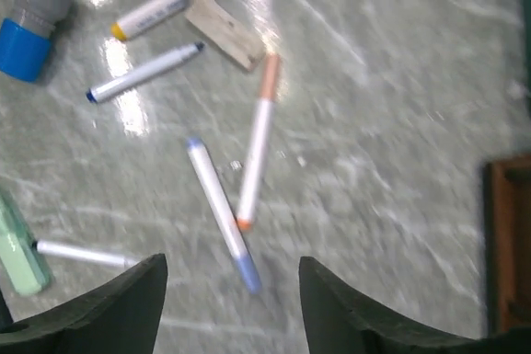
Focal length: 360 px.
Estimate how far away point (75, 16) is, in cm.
24.6
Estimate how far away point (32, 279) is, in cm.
27.3
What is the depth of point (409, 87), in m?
0.256
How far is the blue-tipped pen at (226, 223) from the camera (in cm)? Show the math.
Physical size ≈ 12.1 cm
Endpoints: (192, 140), (255, 291)
Apparent size = √((255 − 192)² + (291 − 140)²) = 164 px
Depth = focal length × physical size / apparent size = 360 × 12.1 / 164 = 26.6 cm
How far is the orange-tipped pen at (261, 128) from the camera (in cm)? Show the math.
Physical size ≈ 12.5 cm
Endpoints: (242, 230), (276, 55)
Apparent size = √((276 − 242)² + (230 − 55)²) = 178 px
Depth = focal length × physical size / apparent size = 360 × 12.5 / 178 = 25.3 cm
